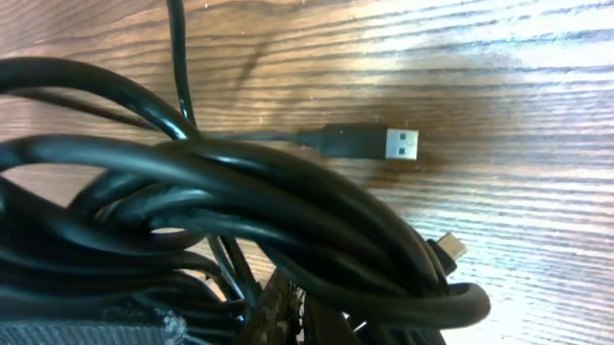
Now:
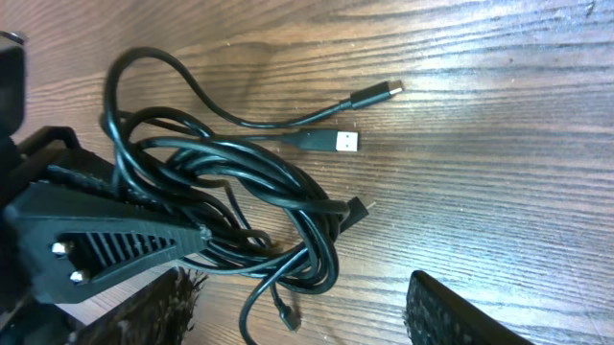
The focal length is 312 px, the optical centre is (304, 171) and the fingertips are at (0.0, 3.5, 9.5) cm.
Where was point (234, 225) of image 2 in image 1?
[230, 294]
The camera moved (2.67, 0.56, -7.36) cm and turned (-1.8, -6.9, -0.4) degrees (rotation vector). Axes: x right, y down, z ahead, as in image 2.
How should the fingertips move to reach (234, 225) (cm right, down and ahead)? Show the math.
Match in image 1: (230, 294)
Lens distortion: small
Without the rotation = (230, 294) rotated by (1.8, 6.9, 0.4) degrees = (269, 280)
Shift in y = 280 - 225 = 55 px
Pixels from centre = 280 - 171 = 109 px
Depth = (focal length * move down - pixels from centre * move ahead) / shift = (312 * 0.56 - 109 * (-7.36)) / 55 = (174.72 - (-802.24)) / 55 = 976.96 / 55 = 17.8 cm
Right of the camera = (x - centre x) * depth / focal length = (234 - 304) * 17.8 / 312 = -4.0 cm
Down from the camera = (y - centre y) * depth / focal length = (225 - 171) * 17.8 / 312 = 3.1 cm
From the fingertips = (right, down, depth) - fingertips = (-4.0, 3.1, 17.8) - (0.0, 3.5, 9.5) = (-4.0, -0.4, 8.3) cm
Between the fingers? no
